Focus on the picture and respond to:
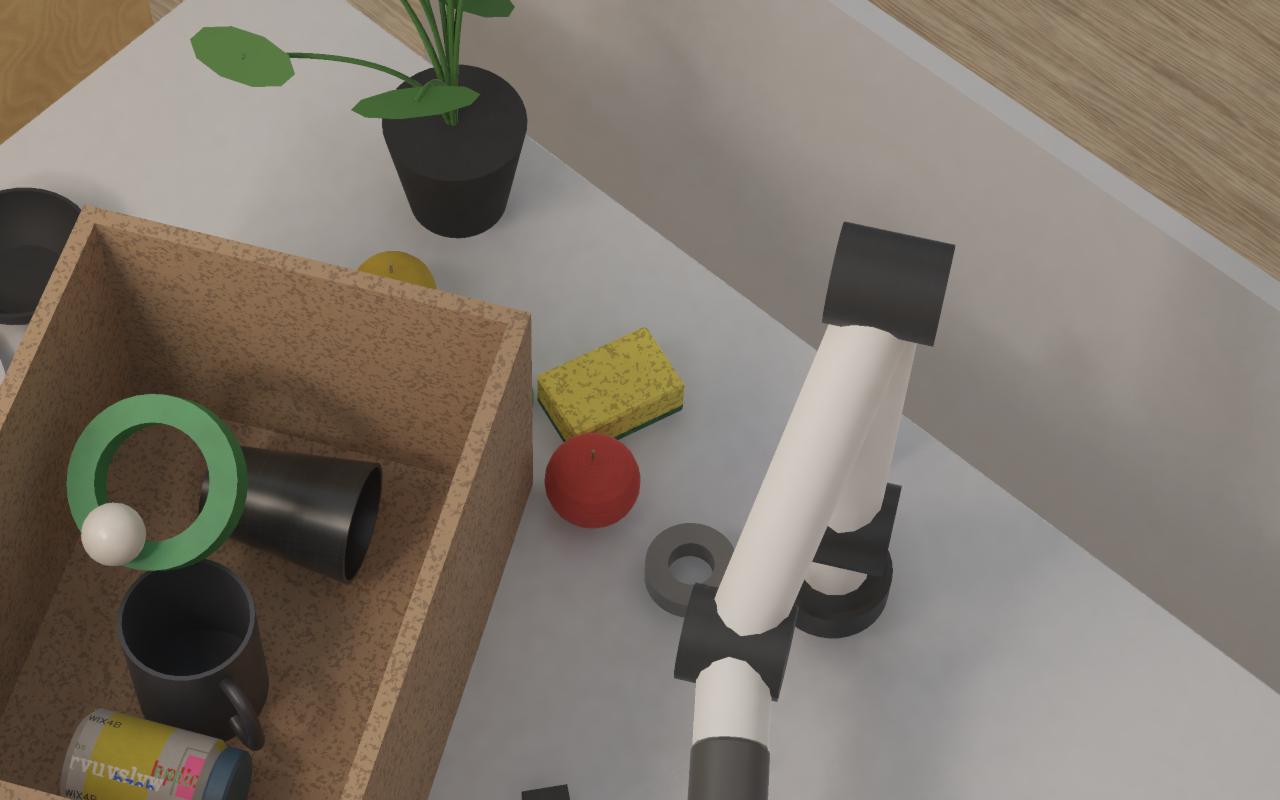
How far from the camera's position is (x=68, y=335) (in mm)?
1757

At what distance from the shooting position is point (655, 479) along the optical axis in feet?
6.304

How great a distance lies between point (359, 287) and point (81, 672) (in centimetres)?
33.4

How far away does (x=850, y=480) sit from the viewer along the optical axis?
172.2 cm

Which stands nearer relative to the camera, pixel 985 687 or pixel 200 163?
pixel 985 687

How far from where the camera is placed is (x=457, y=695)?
5.940 feet

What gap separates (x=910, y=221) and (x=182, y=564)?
682 mm

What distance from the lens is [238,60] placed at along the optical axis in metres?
1.874

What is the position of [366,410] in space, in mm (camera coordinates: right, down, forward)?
(-187, 7, 1868)

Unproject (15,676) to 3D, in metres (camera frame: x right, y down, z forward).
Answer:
(-0.416, 0.184, 1.819)

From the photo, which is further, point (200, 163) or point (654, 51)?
point (654, 51)

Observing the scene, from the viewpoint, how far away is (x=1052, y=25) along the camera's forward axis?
9.749ft

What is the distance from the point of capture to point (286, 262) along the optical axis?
68.64 inches

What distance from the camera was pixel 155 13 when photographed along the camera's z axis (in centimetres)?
294.6

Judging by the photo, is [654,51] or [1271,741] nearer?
[1271,741]

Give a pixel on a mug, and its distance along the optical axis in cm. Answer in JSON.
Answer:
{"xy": [193, 641], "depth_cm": 183.9}

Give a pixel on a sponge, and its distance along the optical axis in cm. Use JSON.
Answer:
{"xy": [612, 389], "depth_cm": 191.9}

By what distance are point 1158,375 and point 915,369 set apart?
29.0cm

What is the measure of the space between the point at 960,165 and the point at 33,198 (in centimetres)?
68.1
